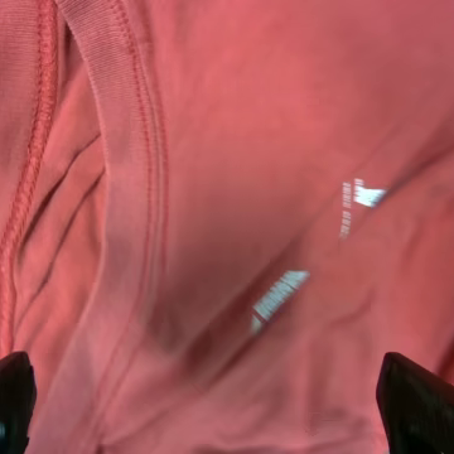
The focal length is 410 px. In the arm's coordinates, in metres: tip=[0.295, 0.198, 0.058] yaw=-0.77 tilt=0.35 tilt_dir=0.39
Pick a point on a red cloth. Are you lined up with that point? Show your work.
Red cloth: at (199, 279)
Where the gripper would land: (185, 298)
Error right in the image ≈ 0.005 m
Error up in the image ≈ 0.008 m
Image right, in the arm's axes = (cos(yaw), sin(yaw)) = (cos(-0.77), sin(-0.77)) = (0.718, -0.696)
Image up, in the arm's axes = (-sin(yaw), cos(yaw)) = (0.696, 0.718)
Move = error right × image right + error up × image up = 0.005 × (0.718, -0.696) + 0.008 × (0.696, 0.718) = (0.009, 0.002) m
New position = tip + move = (0.295, 0.198) + (0.009, 0.002) = (0.304, 0.200) m
Distance to move = √(0.009² + 0.002²) = 0.009 m
Lined up (within 0.02 m)? 0.009 < 0.02, so yes
